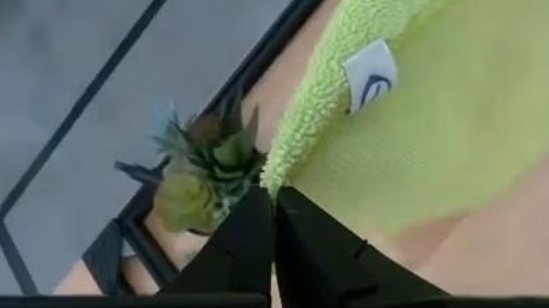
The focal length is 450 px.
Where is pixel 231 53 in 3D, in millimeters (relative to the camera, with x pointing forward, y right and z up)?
(1512, -149, 345)

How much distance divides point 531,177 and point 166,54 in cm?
146.6

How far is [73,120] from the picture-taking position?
1.751 metres

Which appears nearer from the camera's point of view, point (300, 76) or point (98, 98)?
point (300, 76)

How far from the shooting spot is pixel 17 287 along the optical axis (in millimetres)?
1631

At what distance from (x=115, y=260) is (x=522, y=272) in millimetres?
371

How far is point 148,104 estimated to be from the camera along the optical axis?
1603mm

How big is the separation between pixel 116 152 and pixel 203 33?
1.773ft

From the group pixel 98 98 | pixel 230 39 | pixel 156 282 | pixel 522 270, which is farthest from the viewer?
pixel 98 98

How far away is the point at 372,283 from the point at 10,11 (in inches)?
104.31

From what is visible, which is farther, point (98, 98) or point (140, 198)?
point (98, 98)

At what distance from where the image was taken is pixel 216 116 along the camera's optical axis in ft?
1.278

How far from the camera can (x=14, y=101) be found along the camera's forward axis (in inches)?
77.19

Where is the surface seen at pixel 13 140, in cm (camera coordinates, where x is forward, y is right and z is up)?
(188.0, -116.4, 6.0)

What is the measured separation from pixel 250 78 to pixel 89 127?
55.74 inches

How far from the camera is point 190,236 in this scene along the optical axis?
1.527 ft

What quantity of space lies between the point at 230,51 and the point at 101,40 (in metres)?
0.663

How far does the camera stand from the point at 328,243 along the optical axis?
0.078 meters

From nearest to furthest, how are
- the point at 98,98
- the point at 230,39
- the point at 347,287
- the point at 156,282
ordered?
the point at 347,287 → the point at 156,282 → the point at 230,39 → the point at 98,98

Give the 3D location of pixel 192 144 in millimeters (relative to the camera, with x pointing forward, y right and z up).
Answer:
(368, -69, 8)

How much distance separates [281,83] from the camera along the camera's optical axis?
47.2 cm

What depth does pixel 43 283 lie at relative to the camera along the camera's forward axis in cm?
158.4

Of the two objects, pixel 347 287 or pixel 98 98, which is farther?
pixel 98 98
